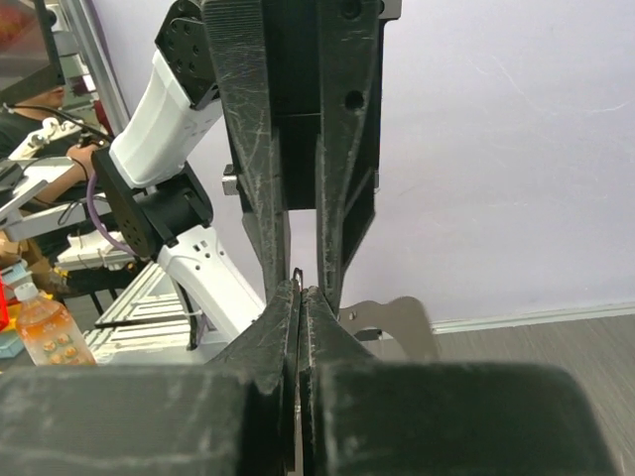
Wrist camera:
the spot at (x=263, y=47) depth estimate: 15.8 centimeters
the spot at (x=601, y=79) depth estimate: 60.0 centimeters
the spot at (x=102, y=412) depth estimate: 3.2 centimeters
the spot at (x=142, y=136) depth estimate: 39.1 centimeters
